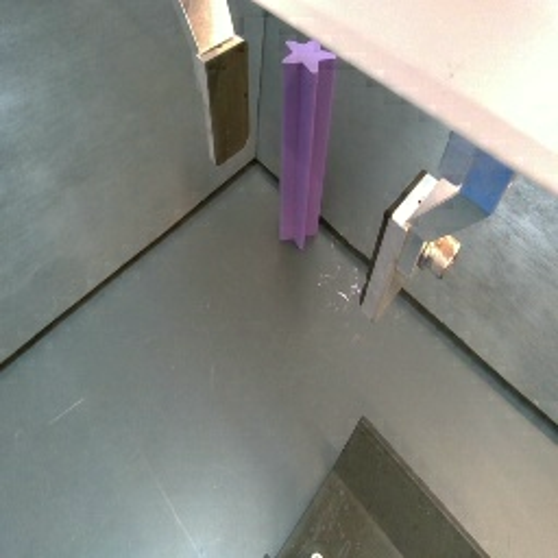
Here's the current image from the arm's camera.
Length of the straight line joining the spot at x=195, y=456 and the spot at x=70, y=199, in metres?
0.216 metres
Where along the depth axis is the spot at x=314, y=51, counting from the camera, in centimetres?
26.6 centimetres
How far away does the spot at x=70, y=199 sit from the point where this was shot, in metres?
0.324 metres
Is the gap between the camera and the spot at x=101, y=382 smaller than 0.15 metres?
no
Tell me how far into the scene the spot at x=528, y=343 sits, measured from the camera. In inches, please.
11.1 inches
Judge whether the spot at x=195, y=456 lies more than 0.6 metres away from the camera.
no
